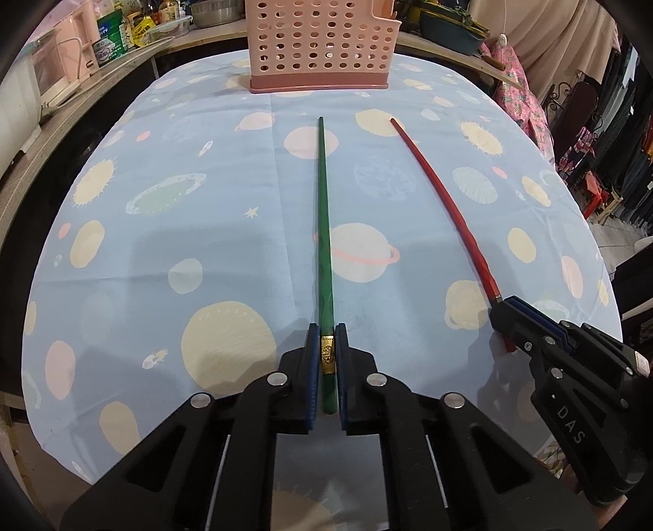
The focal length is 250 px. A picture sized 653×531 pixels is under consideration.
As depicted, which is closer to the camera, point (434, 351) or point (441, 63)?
point (434, 351)

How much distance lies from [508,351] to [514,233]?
10.6cm

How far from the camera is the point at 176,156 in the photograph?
0.610ft

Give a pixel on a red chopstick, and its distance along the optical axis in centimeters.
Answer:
(444, 200), 17.9 centimeters

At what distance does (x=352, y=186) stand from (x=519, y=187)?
196 mm

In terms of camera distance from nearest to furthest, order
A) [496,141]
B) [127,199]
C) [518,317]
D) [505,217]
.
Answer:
[518,317], [127,199], [505,217], [496,141]

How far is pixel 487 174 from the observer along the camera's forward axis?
20.7cm

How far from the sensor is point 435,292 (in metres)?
0.144

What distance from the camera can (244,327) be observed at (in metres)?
0.127

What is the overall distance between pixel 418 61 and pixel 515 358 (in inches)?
23.07

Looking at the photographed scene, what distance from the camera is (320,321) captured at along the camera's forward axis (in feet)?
0.424

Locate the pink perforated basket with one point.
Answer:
(322,44)

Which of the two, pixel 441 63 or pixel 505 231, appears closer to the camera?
pixel 505 231

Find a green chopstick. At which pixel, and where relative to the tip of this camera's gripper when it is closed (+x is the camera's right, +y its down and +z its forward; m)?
[324,228], offset (-0.002, -0.058, 0.028)

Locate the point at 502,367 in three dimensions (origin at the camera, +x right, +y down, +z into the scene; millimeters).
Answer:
(113, 66, 123)

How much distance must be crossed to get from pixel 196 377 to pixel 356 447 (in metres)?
0.091

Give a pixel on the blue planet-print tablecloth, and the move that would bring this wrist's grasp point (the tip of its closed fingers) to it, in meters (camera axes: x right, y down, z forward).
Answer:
(163,253), offset (-0.110, -0.042, 0.011)

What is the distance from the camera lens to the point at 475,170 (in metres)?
0.206

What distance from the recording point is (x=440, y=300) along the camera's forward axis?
14.2cm

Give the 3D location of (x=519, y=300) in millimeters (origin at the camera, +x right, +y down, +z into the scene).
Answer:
(125, 23, 127)

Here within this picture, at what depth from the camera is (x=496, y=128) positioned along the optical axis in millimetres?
268
